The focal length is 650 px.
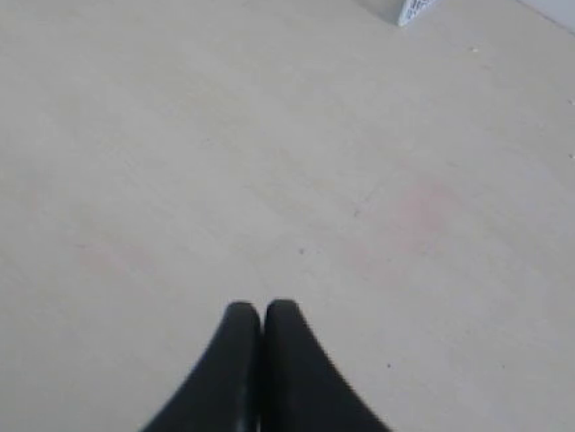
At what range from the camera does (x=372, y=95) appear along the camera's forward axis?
20.53 inches

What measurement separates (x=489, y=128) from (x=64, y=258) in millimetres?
333

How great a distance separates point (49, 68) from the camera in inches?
19.13

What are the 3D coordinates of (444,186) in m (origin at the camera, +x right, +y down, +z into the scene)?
(0.114, -0.022, 0.481)

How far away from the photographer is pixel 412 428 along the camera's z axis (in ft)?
1.254

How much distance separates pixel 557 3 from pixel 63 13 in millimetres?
433

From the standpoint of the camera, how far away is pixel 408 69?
54.4 centimetres

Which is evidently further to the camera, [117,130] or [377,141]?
[377,141]

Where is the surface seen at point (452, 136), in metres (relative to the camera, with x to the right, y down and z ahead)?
(0.128, -0.062, 0.510)

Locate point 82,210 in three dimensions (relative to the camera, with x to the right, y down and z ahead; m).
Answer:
(-0.133, -0.004, 0.425)

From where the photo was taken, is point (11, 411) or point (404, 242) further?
point (404, 242)

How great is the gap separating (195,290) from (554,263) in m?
0.245

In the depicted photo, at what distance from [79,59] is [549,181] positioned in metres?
0.369

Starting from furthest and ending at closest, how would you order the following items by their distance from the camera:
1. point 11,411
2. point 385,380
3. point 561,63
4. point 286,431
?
point 561,63, point 385,380, point 11,411, point 286,431

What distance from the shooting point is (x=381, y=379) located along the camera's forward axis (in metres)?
0.395

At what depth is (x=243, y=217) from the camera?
17.34 inches

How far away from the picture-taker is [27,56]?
48.8 centimetres

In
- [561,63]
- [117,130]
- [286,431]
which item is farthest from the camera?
[561,63]

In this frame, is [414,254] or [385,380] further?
[414,254]

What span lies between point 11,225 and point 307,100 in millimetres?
234

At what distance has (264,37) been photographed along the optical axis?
0.540 m

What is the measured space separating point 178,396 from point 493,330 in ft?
1.217

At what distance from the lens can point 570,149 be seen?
521 mm
